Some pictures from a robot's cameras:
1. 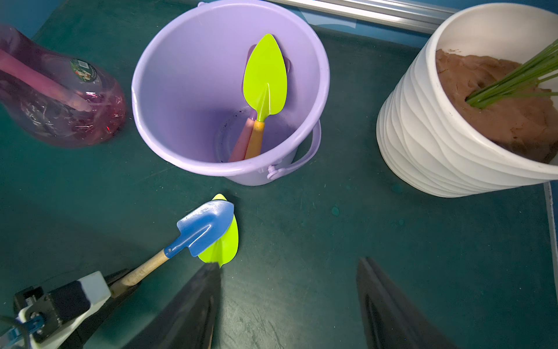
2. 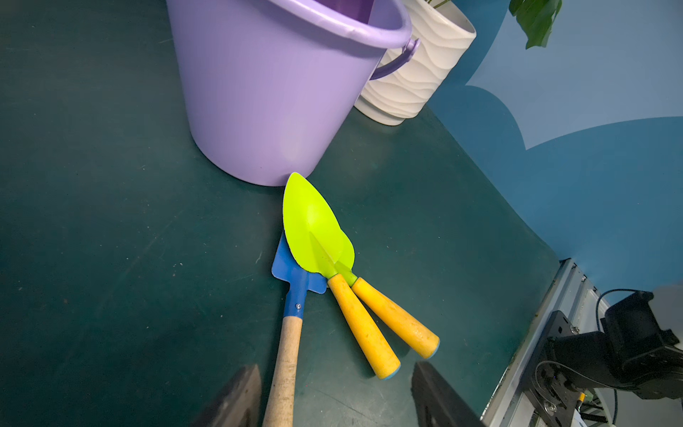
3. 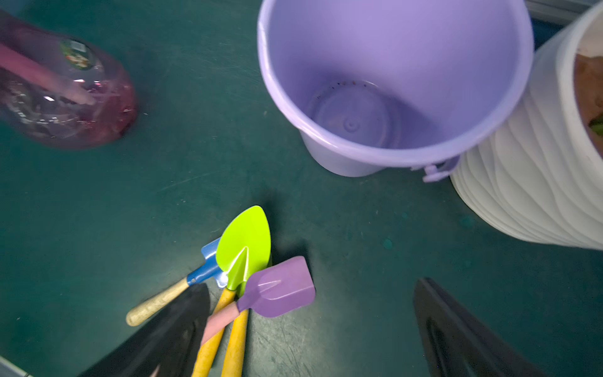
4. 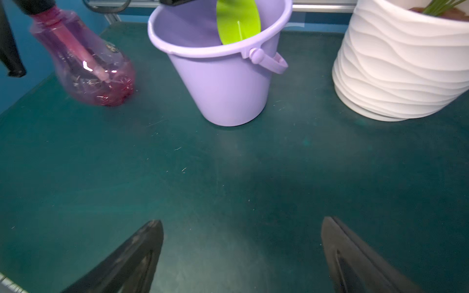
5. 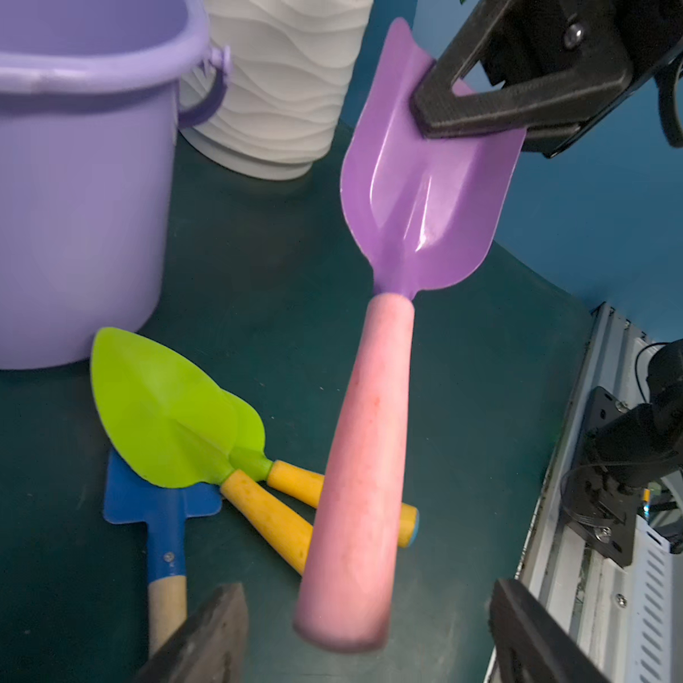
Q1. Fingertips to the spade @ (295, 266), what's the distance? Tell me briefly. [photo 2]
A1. Around 14.1cm, I'd say.

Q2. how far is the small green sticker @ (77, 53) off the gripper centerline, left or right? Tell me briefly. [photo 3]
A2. For the small green sticker @ (77, 53): 27.6cm left.

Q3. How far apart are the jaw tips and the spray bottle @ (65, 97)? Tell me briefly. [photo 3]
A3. 36.5cm from the fingertips.

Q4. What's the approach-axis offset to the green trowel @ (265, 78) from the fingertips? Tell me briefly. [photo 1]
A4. 24.9cm from the fingertips.

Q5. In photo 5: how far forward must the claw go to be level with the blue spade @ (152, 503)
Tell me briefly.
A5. Estimated 9.3cm.

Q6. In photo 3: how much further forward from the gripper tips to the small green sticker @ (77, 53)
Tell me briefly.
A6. Around 22.3cm to go.

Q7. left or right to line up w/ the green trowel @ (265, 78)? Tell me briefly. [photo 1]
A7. Left, judging by the image.

